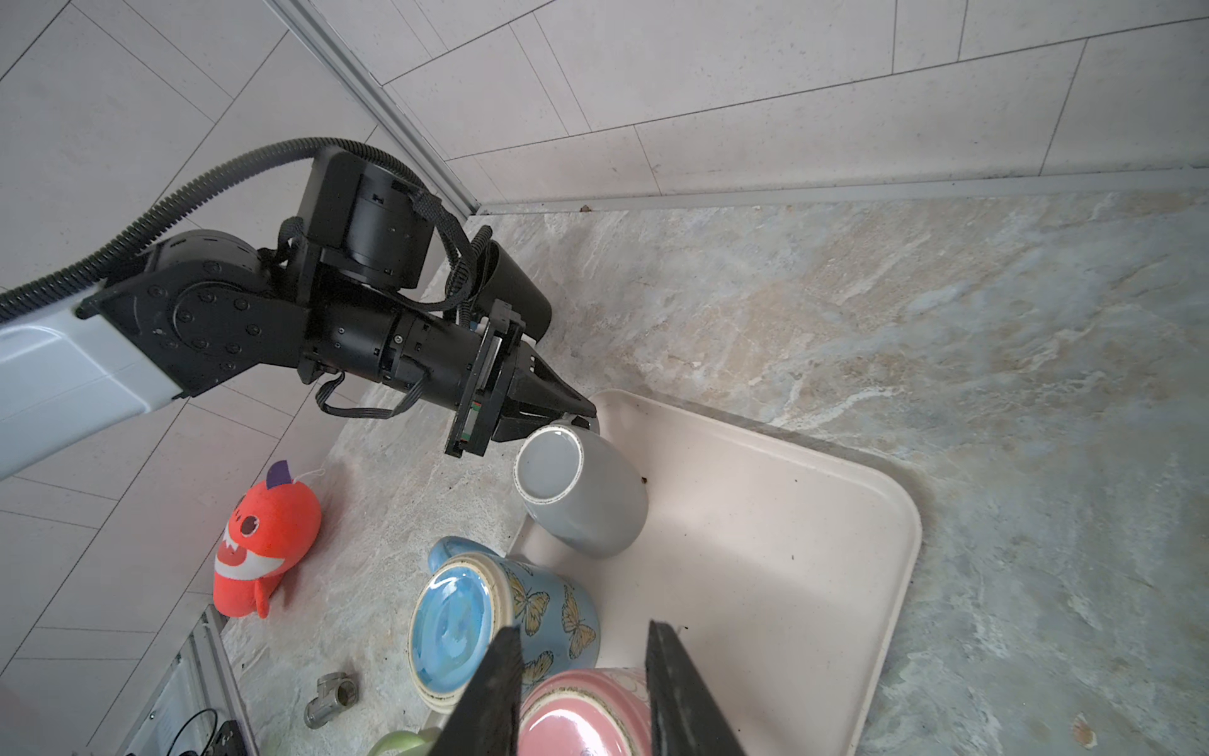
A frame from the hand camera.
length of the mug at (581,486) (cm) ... 11.4
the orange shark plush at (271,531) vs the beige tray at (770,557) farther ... orange shark plush
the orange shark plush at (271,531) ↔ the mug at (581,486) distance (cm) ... 43.8
